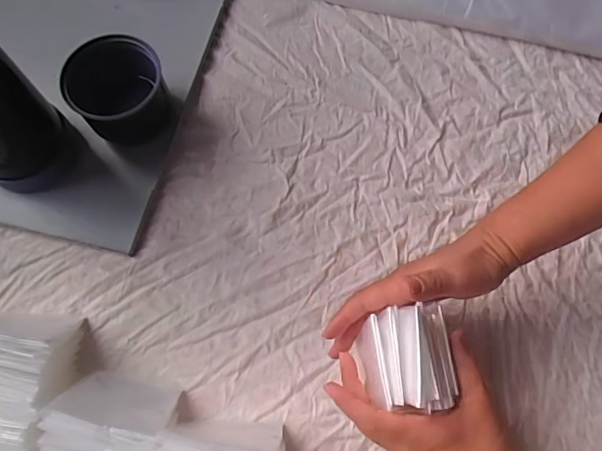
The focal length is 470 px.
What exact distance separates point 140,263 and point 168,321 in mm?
63

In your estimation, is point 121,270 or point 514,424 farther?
point 121,270

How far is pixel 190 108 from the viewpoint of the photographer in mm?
504

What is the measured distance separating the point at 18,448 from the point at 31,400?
34 mm

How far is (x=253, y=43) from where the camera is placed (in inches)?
20.92

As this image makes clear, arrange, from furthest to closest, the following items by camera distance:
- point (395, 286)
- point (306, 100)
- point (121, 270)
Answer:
1. point (306, 100)
2. point (121, 270)
3. point (395, 286)

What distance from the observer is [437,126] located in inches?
19.65

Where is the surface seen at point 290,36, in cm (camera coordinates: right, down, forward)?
(-1.2, -21.5, 53.8)

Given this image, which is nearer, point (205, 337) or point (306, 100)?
point (205, 337)

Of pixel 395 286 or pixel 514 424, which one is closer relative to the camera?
pixel 395 286

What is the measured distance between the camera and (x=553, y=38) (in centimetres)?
52.6

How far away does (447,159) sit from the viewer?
486 millimetres

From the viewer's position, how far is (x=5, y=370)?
36.5 cm

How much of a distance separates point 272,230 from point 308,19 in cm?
25.8

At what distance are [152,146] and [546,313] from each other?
416 millimetres

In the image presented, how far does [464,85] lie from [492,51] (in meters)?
0.060

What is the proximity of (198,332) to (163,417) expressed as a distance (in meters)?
0.077

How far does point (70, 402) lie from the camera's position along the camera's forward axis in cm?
36.3

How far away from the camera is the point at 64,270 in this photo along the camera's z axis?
44.7cm

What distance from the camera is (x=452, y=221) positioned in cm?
45.9

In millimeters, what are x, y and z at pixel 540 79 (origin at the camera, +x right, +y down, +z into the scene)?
(261, -160, 516)

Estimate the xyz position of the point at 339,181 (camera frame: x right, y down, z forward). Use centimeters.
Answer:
(3.9, -4.4, 47.7)

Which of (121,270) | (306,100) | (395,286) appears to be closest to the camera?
(395,286)
